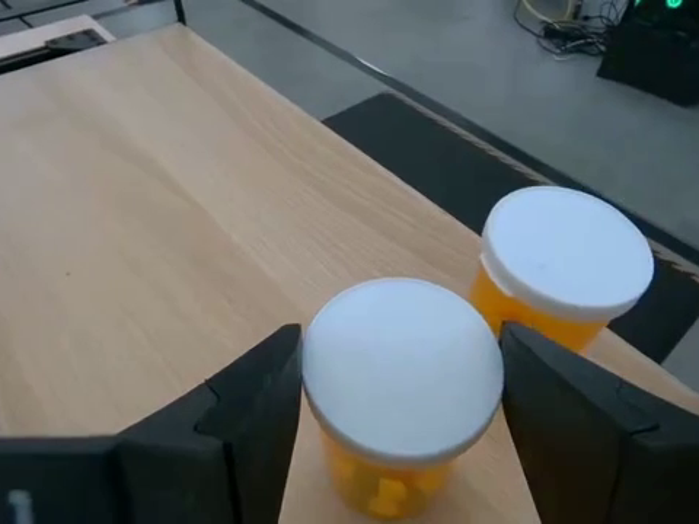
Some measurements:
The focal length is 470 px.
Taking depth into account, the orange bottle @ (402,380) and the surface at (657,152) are 2.30 metres apart.
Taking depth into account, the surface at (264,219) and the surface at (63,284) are 0.09 metres apart.
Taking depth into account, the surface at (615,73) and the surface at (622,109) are 0.30 metres apart.
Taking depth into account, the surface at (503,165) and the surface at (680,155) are 0.77 metres apart.
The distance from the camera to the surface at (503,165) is 1.87 metres.
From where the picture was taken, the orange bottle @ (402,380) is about 0.10 metres away.
